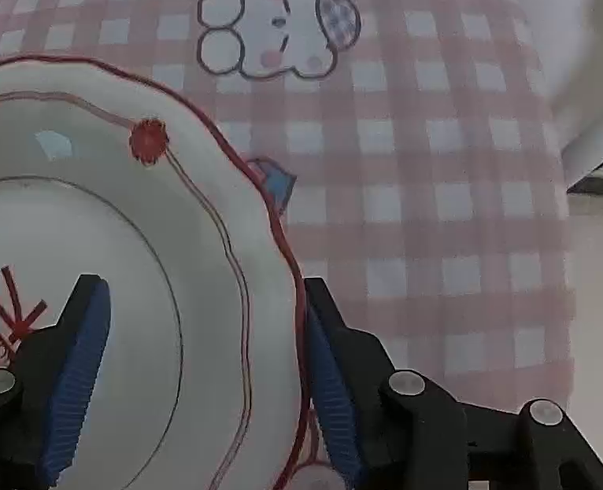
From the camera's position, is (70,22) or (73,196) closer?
(73,196)

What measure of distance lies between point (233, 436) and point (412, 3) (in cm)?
16.7

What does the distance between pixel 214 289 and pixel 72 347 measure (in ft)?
0.138

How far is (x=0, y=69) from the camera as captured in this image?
122 millimetres

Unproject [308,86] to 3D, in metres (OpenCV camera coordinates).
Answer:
(0.003, -0.055, 0.163)

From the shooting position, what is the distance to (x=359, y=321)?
0.143m

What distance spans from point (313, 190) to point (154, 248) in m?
0.053

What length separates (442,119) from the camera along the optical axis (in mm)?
161

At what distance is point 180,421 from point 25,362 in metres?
0.053

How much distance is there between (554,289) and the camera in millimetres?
147

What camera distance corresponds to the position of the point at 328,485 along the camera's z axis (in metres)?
0.130

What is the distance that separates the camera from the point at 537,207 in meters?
0.154

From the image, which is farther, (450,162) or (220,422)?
(450,162)

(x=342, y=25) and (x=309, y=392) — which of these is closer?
(x=309, y=392)

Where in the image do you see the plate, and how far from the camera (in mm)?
(16,196), 137 mm

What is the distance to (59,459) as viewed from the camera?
0.069 meters

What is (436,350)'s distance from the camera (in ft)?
0.462

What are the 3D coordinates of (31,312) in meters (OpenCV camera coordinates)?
(-0.082, 0.024, 0.133)
